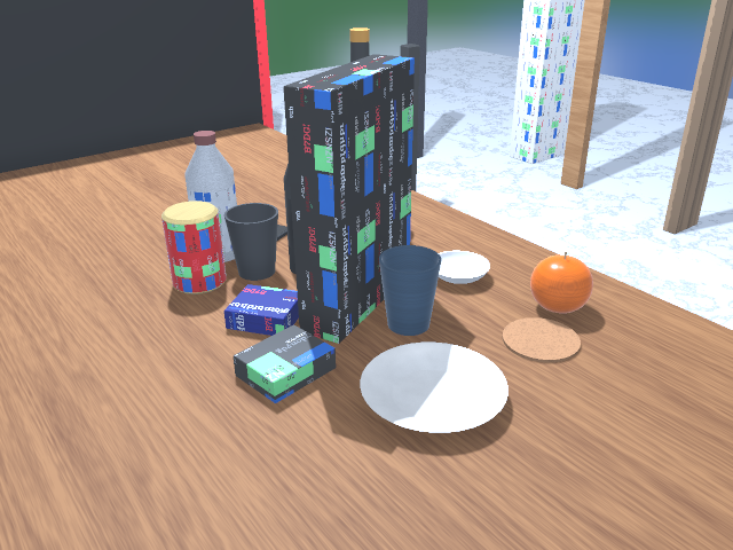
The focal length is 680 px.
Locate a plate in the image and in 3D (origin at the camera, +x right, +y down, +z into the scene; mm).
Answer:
[434, 387], at (74, 122, 730)

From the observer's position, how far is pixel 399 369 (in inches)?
29.63

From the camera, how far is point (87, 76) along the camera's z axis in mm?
1402

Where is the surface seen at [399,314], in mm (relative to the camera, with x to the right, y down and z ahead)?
(39, 47, 813)

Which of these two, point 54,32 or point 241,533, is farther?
point 54,32

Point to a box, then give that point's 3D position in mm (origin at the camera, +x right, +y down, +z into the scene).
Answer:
(348, 186), at (-20, -98, 748)

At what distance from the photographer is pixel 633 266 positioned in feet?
8.483

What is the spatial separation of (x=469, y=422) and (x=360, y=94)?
1.182 ft

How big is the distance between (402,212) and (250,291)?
0.225 m

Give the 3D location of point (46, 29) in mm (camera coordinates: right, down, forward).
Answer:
(-627, -481, 1325)

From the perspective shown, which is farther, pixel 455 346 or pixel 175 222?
pixel 175 222

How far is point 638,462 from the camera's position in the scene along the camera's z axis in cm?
63.4

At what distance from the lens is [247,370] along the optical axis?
0.732 meters

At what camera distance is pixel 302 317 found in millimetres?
824

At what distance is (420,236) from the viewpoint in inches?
42.58

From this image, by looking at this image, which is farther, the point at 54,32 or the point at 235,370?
the point at 54,32

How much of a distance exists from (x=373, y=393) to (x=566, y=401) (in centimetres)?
20.3

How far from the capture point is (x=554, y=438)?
664mm

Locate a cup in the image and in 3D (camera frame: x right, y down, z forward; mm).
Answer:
(409, 287), at (50, 14, 785)

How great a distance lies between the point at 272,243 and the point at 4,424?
397mm

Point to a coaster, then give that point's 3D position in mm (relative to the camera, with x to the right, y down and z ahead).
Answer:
[541, 339], at (209, 77, 810)
